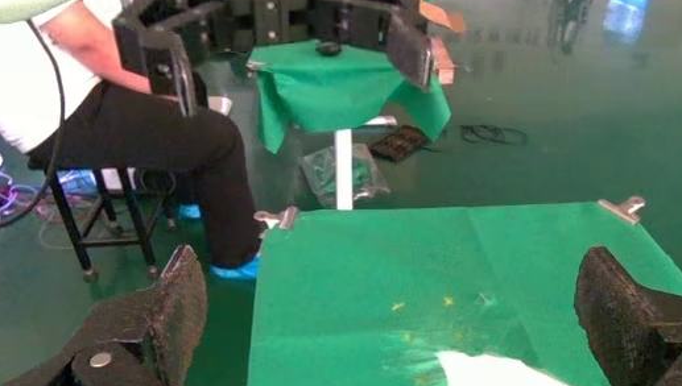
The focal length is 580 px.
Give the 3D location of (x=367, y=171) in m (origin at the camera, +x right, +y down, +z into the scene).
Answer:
(0.104, -0.079, 2.254)

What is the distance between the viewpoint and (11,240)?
2014mm

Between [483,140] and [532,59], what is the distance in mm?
1040

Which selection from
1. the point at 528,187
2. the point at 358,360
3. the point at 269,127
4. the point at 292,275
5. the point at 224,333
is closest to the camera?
the point at 358,360

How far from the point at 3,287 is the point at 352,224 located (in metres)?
1.425

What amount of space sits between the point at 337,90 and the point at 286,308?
102.6 centimetres

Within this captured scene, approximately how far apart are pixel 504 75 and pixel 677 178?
115.2 centimetres

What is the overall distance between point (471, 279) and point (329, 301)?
195 millimetres

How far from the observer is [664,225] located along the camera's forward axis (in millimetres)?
1933

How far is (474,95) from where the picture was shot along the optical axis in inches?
113.73

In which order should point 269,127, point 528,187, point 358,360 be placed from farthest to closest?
point 528,187 → point 269,127 → point 358,360

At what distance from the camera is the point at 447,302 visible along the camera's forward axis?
28.76 inches

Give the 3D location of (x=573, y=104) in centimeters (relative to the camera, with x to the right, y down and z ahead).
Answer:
(111.5, -42.1, 276.3)

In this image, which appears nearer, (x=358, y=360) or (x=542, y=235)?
(x=358, y=360)

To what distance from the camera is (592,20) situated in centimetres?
376.4

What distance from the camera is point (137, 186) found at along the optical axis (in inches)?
80.66

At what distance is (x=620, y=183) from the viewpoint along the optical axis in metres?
2.169

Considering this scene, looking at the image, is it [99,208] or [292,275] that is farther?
[99,208]

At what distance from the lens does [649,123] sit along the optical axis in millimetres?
2578

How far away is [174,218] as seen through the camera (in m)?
2.039

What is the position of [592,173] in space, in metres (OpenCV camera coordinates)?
(0.987, -0.076, 2.238)

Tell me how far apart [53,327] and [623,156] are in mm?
2161

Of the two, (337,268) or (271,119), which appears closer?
(337,268)
